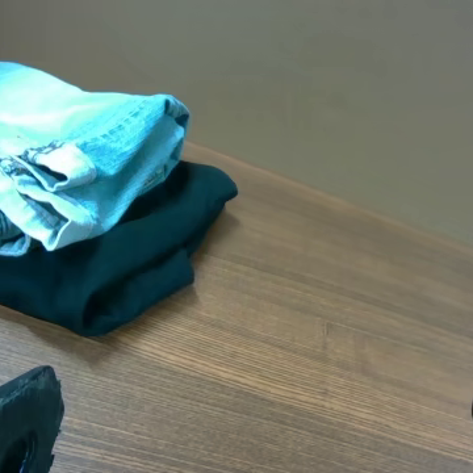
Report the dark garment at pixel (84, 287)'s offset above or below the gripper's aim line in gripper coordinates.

down: 7.3 cm

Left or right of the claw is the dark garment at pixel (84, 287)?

left

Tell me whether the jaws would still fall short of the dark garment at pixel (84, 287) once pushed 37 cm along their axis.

no

